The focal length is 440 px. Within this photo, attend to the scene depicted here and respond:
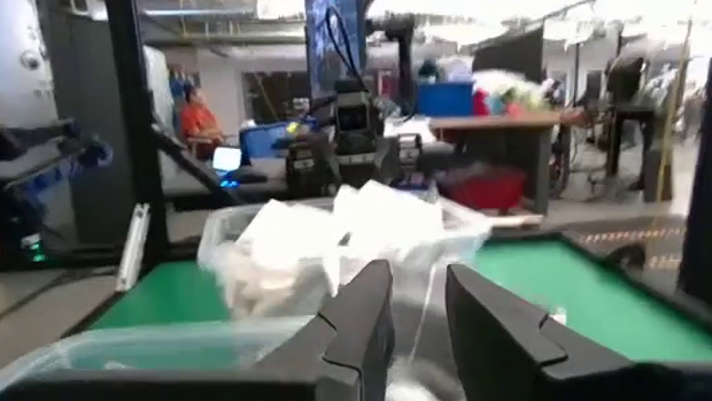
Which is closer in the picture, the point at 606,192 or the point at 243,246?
the point at 243,246

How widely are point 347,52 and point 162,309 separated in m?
0.779

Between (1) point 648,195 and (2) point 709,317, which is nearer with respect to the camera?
(2) point 709,317

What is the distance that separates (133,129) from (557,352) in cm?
76.1

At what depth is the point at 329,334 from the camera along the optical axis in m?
0.068

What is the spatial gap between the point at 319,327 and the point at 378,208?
1.109ft

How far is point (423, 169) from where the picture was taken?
0.616 metres

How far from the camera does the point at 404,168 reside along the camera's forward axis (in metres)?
0.599

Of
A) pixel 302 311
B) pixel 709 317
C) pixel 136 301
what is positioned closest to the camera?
pixel 302 311

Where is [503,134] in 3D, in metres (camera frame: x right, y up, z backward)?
(1.036, 0.460, -2.997)

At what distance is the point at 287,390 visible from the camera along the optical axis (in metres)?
0.036

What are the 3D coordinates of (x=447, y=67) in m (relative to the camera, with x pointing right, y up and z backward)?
(0.583, 0.844, -2.742)

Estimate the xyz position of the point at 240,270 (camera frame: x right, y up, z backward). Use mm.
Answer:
(-97, -59, -371)

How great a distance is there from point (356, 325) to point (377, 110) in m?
0.551

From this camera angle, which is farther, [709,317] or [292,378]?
[709,317]

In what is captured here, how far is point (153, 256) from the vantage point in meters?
0.769

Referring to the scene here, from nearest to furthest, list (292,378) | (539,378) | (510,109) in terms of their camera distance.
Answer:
1. (292,378)
2. (539,378)
3. (510,109)

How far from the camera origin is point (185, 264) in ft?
2.490

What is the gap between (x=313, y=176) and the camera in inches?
23.85

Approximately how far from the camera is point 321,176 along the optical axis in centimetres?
61.0

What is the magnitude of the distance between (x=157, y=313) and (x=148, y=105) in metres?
0.328

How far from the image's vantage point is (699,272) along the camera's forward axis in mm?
1678

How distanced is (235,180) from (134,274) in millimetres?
522
